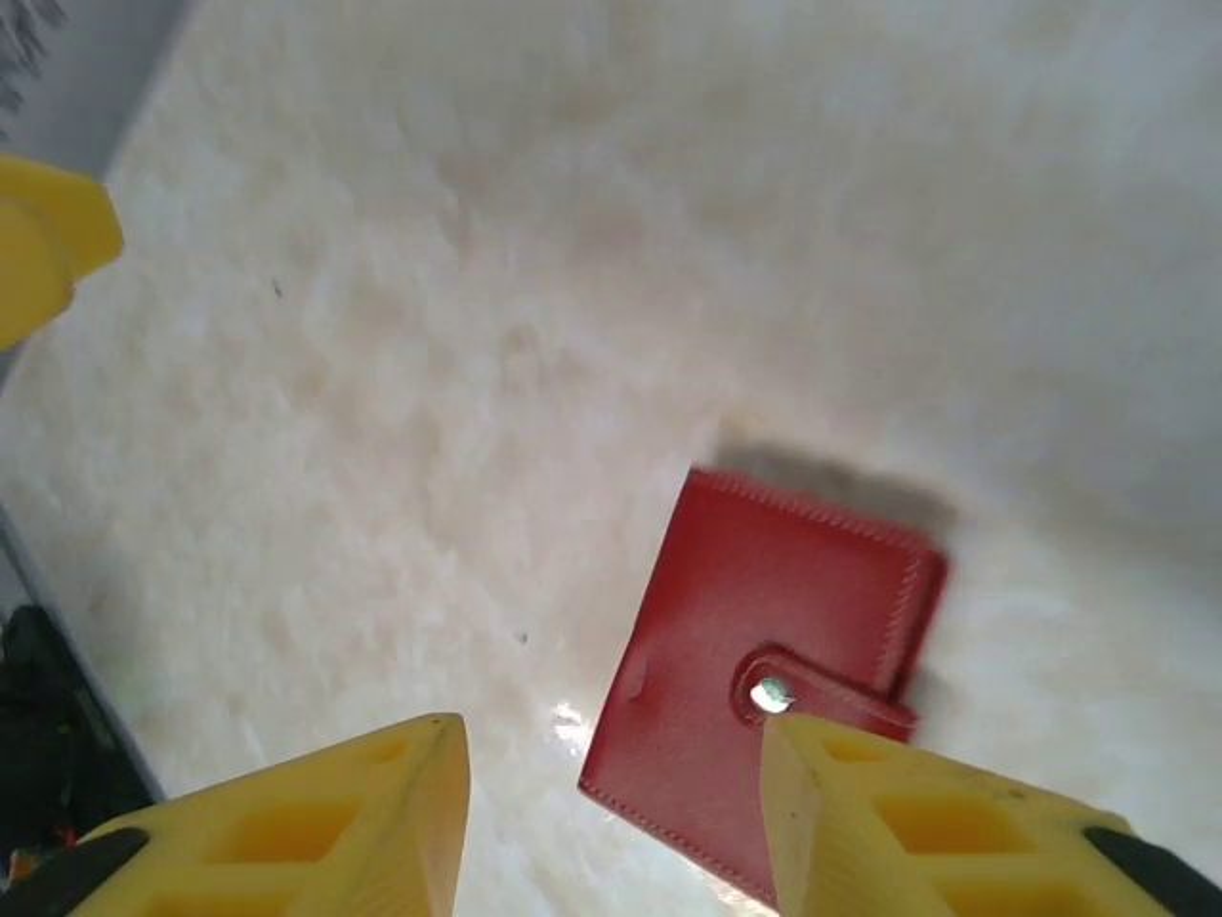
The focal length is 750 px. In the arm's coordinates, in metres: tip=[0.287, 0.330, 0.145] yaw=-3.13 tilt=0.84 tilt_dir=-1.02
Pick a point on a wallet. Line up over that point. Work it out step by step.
Wallet: at (791, 593)
Going straight down, the gripper lands at: (836, 697)
Error right in the image ≈ -0.011 m
Error up in the image ≈ 0.026 m
Image right, in the arm's axes = (cos(yaw), sin(yaw)) = (cos(-3.13), sin(-3.13)) = (-1.000, -0.012)
Image up, in the arm's axes = (-sin(yaw), cos(yaw)) = (0.012, -1.000)
Move = error right · image right + error up · image up = -0.011 · (-1.000, -0.012) + 0.026 · (0.012, -1.000) = (0.011, -0.026) m
New position = tip + move = (0.287, 0.330) + (0.011, -0.026) = (0.298, 0.304) m
Distance to move = √(0.011² + (-0.026)²) = 0.028 m
Lined up already (within 0.02 m)? 0.028 ≥ 0.02, so no
